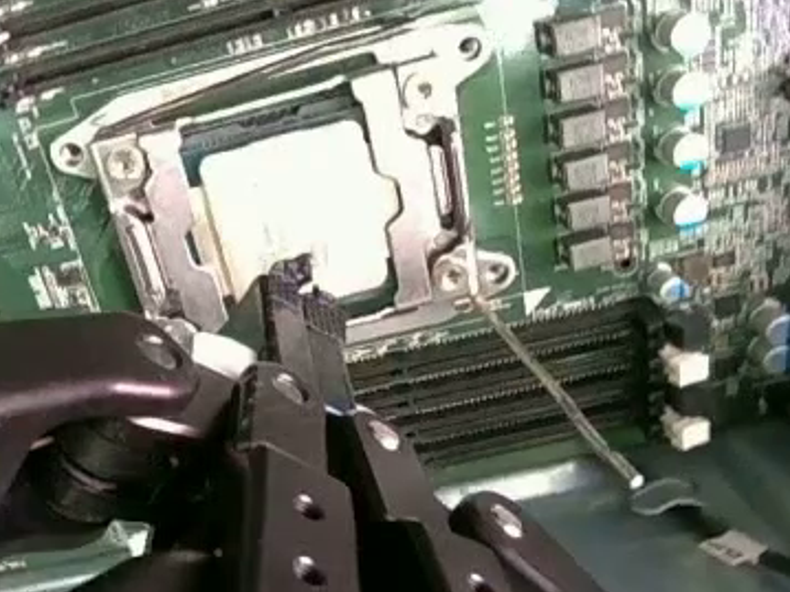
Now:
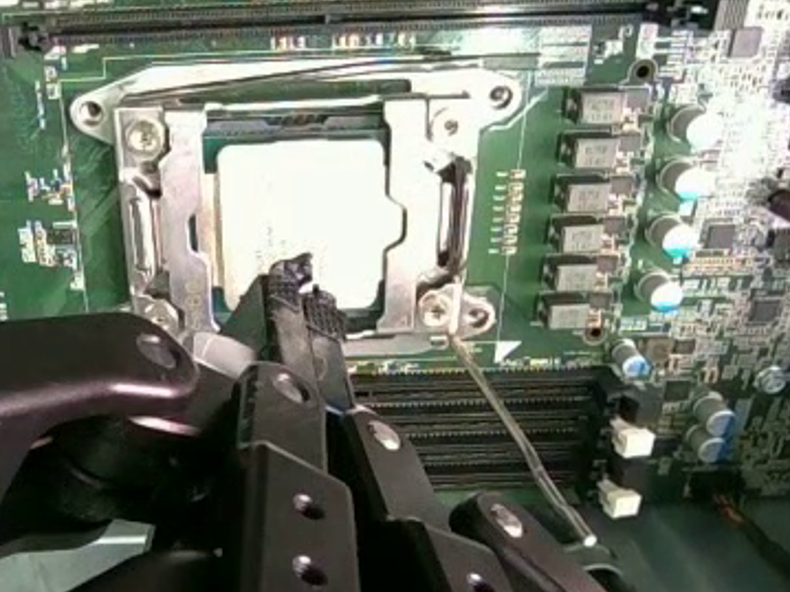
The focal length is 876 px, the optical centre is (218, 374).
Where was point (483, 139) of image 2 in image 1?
[460, 94]
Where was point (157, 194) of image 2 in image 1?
[150, 218]
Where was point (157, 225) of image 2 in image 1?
[157, 247]
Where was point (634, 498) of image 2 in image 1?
[703, 425]
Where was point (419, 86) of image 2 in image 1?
[383, 56]
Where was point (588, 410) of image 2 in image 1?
[634, 344]
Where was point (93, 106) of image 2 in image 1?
[72, 147]
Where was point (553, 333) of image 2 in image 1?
[580, 273]
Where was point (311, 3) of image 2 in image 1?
[257, 0]
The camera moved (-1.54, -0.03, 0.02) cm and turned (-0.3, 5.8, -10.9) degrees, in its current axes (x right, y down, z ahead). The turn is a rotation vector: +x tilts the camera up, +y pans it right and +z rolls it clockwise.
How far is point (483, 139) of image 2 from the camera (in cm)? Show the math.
Same point in image 1: (460, 94)
Lens distortion: small
With the camera's turn undone = (460, 94) rotated by (0.3, -5.8, 10.9) degrees = (415, 137)
Disparity in x = 415 - 483 = -68 px
Pixels from centre = 415 - 218 = 197 px
Depth = (focal length * move right - pixels from centre * move ahead) / disparity = (876 * (-1.54) - 197 * 0.02) / (-68) = (-1349.04 - 3.94) / (-68) = -1352.98 / (-68) = 19.9 cm
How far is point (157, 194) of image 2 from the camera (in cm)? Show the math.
Same point in image 1: (150, 218)
Lens distortion: small
With the camera's turn undone = (150, 218) rotated by (0.3, -5.8, 10.9) degrees = (92, 193)
Disparity in x = 92 - 157 = -65 px
Pixels from centre = 92 - 218 = -126 px
Depth = (focal length * move right - pixels from centre * move ahead) / disparity = (876 * (-1.54) - (-126) * 0.02) / (-65) = (-1349.04 - (-2.52)) / (-65) = -1346.52 / (-65) = 20.7 cm
